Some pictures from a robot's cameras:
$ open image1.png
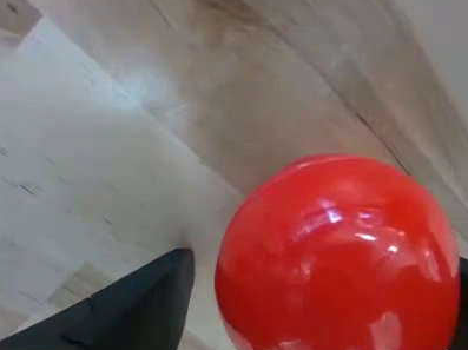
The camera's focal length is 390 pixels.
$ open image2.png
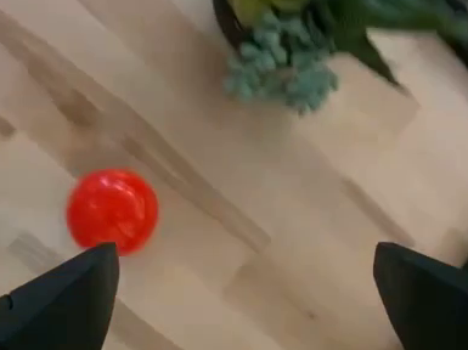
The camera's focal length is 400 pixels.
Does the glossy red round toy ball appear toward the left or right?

left

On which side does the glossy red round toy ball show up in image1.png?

right

